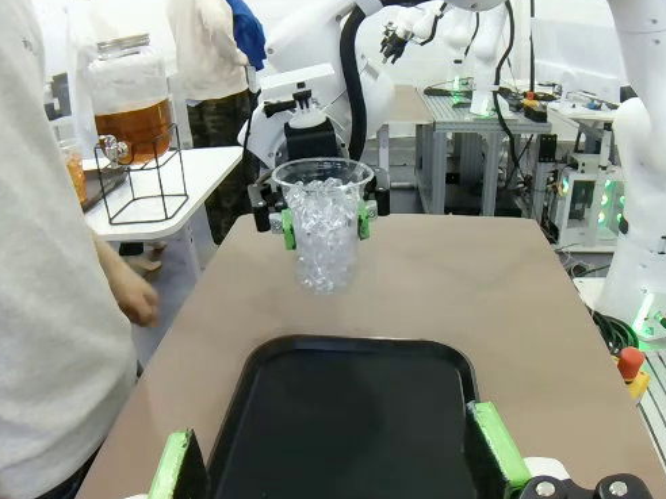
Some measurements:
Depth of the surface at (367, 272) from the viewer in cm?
Somewhere near 76.0 centimeters.
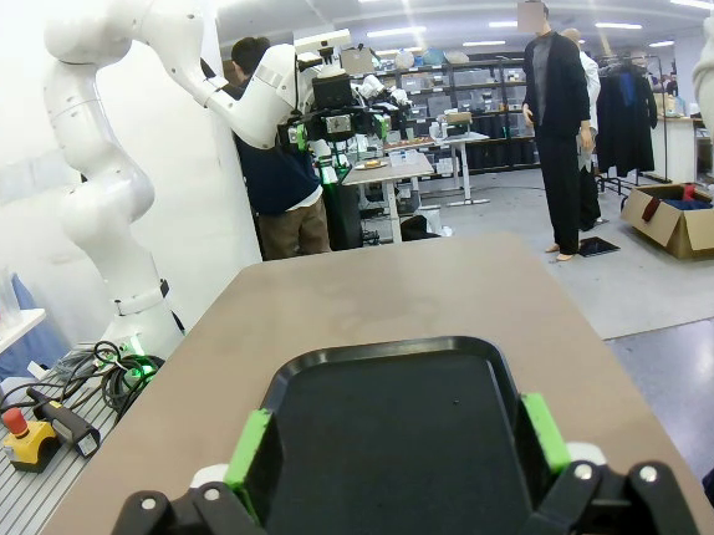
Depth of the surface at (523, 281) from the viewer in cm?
Somewhere near 63.8 centimeters.
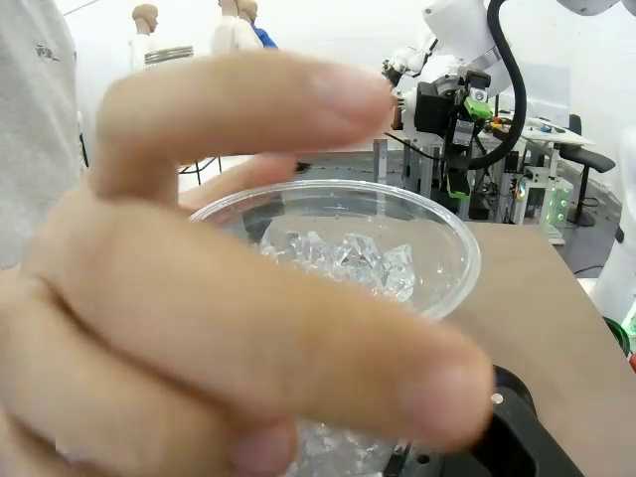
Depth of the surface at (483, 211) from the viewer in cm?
Somewhere near 239.6 centimeters.
